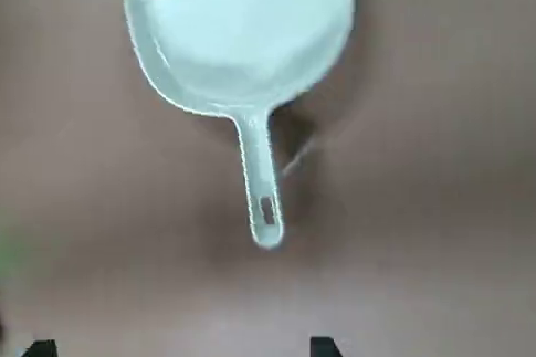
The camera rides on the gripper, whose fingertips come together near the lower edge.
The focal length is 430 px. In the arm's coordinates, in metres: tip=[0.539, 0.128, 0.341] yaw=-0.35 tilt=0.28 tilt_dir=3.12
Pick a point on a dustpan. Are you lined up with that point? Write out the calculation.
Dustpan: at (235, 31)
Going straight down, the gripper lands at: (283, 180)
Offset right in the picture ~ -0.055 m
Offset up in the picture ~ 0.160 m
Picture right, in the arm's axes = (cos(yaw), sin(yaw)) = (cos(-0.35), sin(-0.35)) = (0.939, -0.343)
Picture up, in the arm's axes = (-sin(yaw), cos(yaw)) = (0.343, 0.939)
Move = offset right * picture right + offset up * picture up = -0.055 * (0.939, -0.343) + 0.160 * (0.343, 0.939) = (0.003, 0.169) m
New position = tip + move = (0.539, 0.128) + (0.003, 0.169) = (0.542, 0.297) m
Distance to move = sqrt(0.003**2 + 0.169**2) = 0.169 m
Lined up (within 0.02 m)? 0.169 >= 0.02, so no
